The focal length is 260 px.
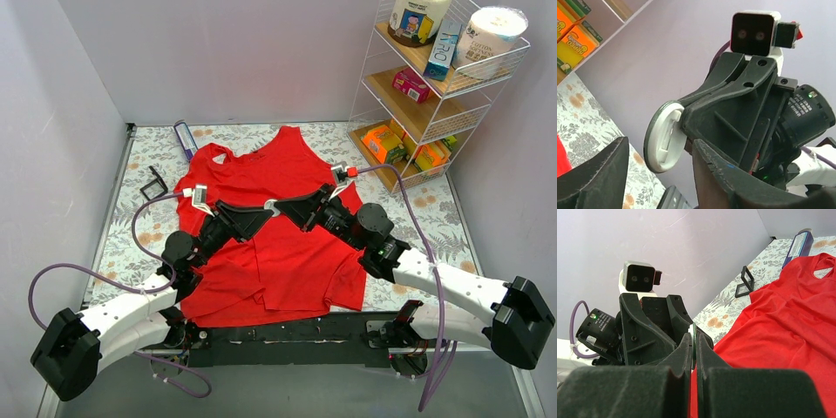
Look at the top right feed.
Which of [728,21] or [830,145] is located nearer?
[830,145]

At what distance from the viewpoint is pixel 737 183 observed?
8.5 centimetres

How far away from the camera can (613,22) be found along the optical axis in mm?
748

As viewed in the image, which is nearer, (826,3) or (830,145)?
(830,145)

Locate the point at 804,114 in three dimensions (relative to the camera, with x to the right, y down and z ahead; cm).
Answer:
(11.4, 1.1, 29.3)

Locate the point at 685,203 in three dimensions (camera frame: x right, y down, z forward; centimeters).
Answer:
(-3.4, 30.9, 80.1)

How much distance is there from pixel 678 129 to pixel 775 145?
193 millimetres

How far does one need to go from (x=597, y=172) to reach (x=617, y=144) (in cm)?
3.6

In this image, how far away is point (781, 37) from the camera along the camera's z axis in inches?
10.35

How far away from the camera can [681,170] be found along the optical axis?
0.81 meters

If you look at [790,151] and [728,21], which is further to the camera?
[728,21]

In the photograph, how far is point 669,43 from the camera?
759 mm

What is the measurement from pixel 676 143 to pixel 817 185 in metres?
0.44

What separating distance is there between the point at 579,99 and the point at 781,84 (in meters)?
0.58

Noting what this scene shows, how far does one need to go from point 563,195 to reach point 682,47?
2.357 feet

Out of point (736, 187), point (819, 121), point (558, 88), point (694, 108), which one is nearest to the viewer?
point (736, 187)

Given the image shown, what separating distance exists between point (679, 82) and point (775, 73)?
55.2 centimetres

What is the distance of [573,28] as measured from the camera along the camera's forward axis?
624 mm

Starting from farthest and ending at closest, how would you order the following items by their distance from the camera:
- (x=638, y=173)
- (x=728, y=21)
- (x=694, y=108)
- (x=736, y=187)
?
(x=728, y=21) > (x=638, y=173) > (x=694, y=108) > (x=736, y=187)

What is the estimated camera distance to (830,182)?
49.2cm

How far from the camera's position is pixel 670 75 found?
0.77m

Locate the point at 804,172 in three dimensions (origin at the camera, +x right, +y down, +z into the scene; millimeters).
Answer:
(160, 101, 407)

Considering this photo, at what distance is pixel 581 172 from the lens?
8.8 cm
